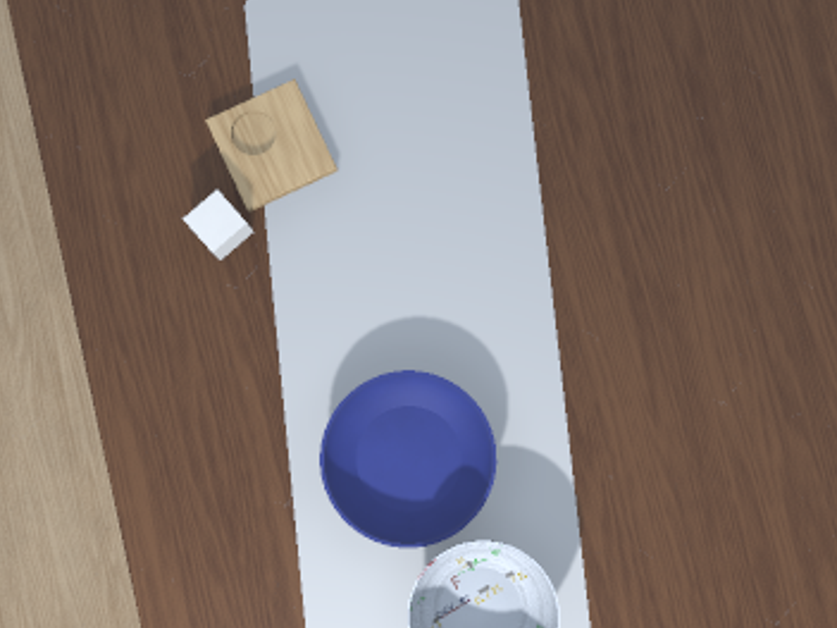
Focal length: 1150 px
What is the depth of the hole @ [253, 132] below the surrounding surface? 0.6 cm
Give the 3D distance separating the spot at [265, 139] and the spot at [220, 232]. 8.9 cm
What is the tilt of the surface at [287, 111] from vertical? 89 degrees
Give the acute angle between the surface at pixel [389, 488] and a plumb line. 90 degrees
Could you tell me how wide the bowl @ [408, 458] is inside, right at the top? 12.4 cm
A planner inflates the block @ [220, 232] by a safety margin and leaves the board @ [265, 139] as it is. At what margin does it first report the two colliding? 0.7 cm
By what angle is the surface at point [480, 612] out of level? 0 degrees
